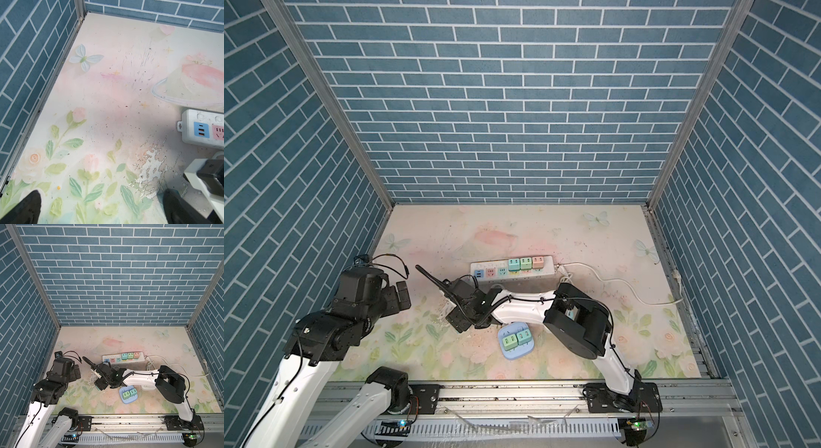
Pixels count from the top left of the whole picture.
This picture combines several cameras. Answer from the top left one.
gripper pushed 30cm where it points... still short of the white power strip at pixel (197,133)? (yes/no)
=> No
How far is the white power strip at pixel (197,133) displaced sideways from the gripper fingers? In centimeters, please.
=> Maybe 23.3cm right.
